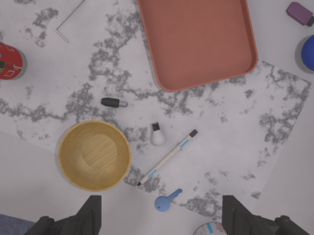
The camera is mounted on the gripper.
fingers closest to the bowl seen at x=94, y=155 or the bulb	the bulb
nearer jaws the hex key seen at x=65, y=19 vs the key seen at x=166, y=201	the key
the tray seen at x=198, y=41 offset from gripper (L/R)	7 cm to the right
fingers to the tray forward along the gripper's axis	23 cm
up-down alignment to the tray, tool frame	16 cm up
